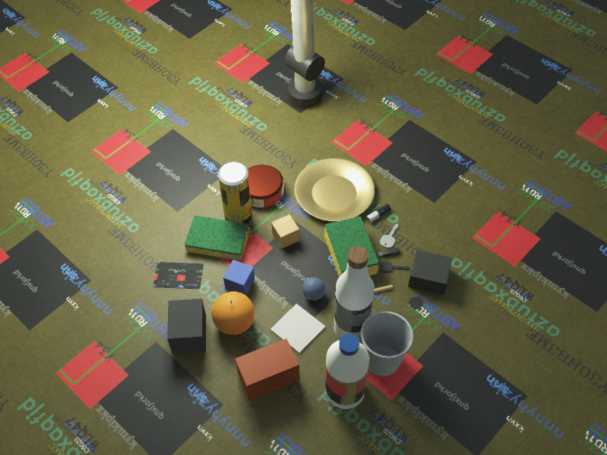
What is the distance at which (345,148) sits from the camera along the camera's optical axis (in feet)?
5.167

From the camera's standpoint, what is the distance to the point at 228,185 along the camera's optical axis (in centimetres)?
135.8

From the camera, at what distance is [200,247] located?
1.411m

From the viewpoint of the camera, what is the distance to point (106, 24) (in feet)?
5.908

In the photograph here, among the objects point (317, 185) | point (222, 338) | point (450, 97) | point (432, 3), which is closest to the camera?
point (222, 338)

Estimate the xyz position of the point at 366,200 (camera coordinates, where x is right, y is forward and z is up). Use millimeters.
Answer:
(119, 1481, 51)

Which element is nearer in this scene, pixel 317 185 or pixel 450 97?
pixel 317 185

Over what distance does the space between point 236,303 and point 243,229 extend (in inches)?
7.31

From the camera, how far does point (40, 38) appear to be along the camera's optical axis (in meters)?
1.777

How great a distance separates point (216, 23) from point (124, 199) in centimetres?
53.3

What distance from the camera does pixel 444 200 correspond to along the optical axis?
1.497 m

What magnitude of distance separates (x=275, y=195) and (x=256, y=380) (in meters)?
0.391

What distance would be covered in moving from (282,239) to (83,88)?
2.006 ft

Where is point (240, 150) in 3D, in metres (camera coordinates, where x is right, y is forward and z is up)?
(-0.127, 1.575, 0.157)

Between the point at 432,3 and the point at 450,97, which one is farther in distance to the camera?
the point at 432,3

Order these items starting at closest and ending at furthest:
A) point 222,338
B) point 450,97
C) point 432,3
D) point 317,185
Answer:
point 222,338 → point 317,185 → point 450,97 → point 432,3

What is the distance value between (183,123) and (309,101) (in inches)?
10.48

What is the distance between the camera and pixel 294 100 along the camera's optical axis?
1624 mm

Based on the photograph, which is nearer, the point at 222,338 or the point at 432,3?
the point at 222,338

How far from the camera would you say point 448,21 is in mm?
1793

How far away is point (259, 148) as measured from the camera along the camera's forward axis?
1.577 metres

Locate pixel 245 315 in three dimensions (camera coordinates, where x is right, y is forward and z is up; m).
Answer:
(-0.097, 1.292, -0.147)

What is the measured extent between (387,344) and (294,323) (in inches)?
6.33
